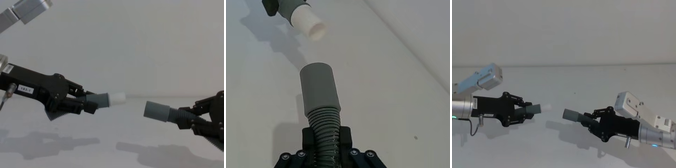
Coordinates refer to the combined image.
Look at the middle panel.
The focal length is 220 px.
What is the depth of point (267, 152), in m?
0.25
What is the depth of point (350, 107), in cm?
33.8
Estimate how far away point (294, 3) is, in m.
0.20
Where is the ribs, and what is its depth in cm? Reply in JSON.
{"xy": [327, 132], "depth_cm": 16.3}
